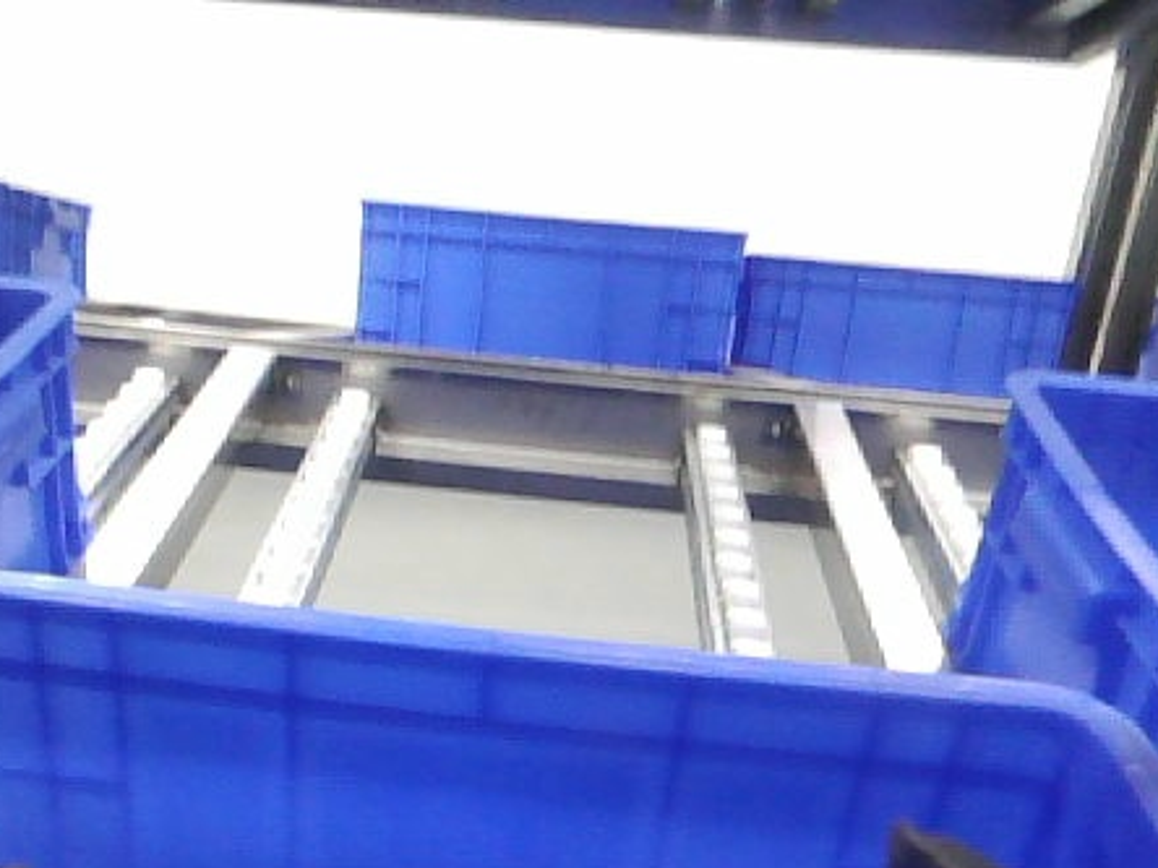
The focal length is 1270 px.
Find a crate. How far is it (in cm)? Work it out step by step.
Position in the image: (606, 293)
Edges: (360, 271), (734, 305)
Apparent size = √((734 − 360)² + (305 − 271)²) = 376 px
True size ≈ 39.4 cm
Depth = focal length × true size / apparent size = 1270 × 39.4 / 376 = 133.1 cm
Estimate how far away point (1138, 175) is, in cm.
156.8
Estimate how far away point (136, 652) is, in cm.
45.0
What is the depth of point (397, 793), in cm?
47.0
